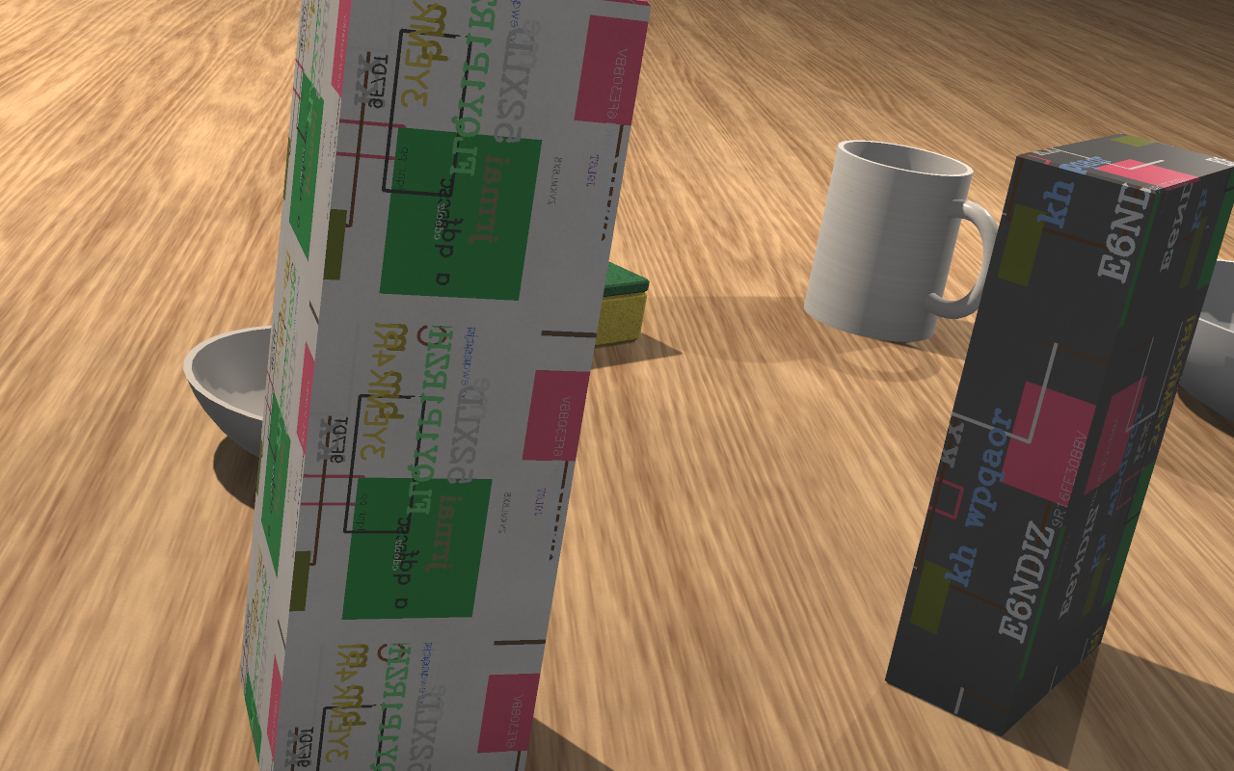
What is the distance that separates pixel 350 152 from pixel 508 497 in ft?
0.312

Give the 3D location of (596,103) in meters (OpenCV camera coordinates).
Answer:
(-0.005, -0.063, 0.359)

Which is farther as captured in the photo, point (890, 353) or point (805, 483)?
point (890, 353)

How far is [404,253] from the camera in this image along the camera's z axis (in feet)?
1.174

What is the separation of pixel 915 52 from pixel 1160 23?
1.344 m

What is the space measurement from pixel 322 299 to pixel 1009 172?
1139mm

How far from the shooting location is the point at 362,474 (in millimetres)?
375

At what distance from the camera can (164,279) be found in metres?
0.776

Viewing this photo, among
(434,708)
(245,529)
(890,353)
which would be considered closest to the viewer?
(434,708)

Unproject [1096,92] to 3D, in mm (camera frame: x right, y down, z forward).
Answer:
(610, -373, 2031)

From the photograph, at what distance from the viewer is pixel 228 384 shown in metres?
0.622

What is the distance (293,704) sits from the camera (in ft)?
1.289

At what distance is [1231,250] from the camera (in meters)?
1.248

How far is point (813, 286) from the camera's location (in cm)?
89.3

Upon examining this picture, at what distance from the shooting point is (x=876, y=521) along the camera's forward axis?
639 mm

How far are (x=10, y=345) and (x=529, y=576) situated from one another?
1.173 ft

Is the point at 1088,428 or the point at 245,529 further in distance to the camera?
the point at 245,529
